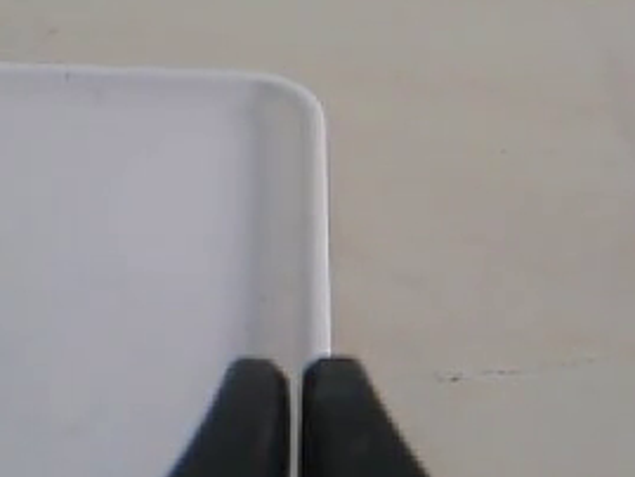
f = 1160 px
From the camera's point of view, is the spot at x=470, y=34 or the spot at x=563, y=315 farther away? the spot at x=470, y=34
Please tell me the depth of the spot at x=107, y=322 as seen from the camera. ~376 millimetres
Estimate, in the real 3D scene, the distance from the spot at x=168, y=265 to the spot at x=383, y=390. ~87 millimetres
